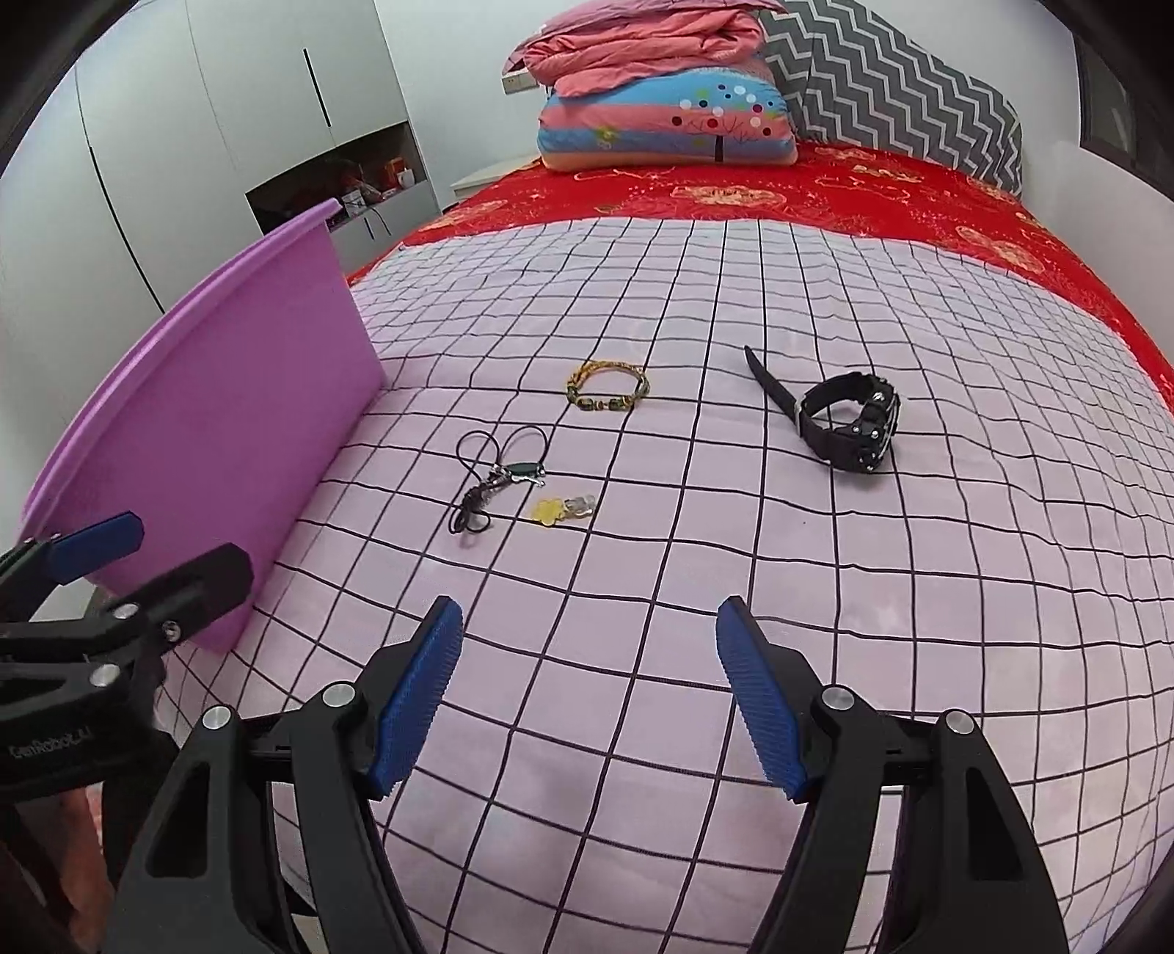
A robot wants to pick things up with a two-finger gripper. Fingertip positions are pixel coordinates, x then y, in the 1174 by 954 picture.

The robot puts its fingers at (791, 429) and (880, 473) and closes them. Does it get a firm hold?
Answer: No

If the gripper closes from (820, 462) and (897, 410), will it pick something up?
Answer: Yes

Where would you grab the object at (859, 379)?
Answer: [[834, 409], [918, 447]]

